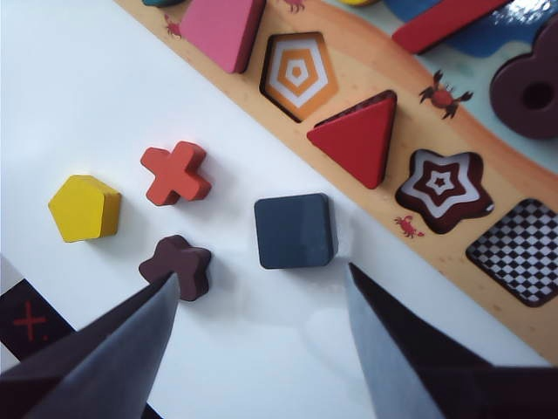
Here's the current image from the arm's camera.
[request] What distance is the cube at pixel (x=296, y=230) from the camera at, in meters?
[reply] 0.171 m
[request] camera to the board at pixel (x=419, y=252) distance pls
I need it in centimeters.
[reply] 17.0 cm
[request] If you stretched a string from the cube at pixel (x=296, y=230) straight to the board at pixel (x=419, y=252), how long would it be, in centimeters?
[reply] 5.4 cm
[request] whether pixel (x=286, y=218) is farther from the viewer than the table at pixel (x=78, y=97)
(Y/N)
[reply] N
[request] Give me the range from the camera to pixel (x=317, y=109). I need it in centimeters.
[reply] 17.1 cm
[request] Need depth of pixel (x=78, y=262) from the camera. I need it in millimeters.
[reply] 225 mm
